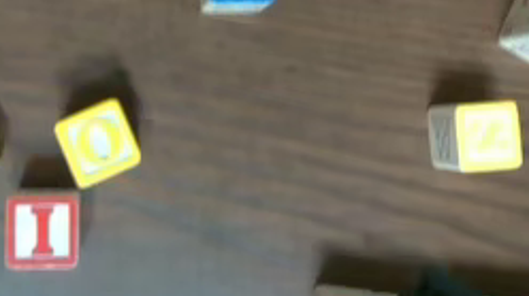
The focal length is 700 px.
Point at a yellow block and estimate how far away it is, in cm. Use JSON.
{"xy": [489, 120], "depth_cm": 31.4}
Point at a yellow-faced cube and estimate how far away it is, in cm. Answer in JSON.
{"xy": [97, 137], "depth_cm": 29.8}
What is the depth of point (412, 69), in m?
0.34
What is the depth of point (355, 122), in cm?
33.9
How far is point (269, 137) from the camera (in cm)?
33.4
